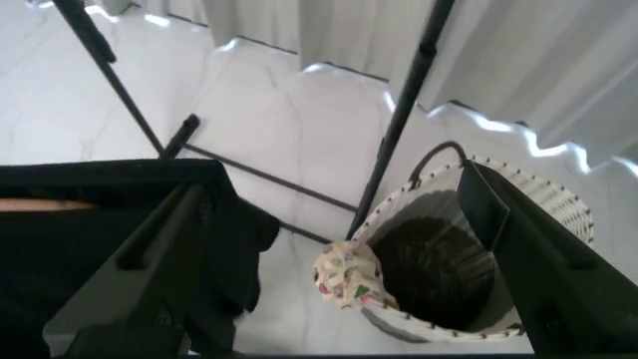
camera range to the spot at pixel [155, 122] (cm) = 124
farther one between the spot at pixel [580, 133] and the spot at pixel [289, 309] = spot at pixel [580, 133]
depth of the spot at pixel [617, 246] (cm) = 111
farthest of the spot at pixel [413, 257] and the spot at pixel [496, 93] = spot at pixel [496, 93]
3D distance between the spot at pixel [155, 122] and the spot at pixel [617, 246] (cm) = 174
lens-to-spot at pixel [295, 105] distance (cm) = 132
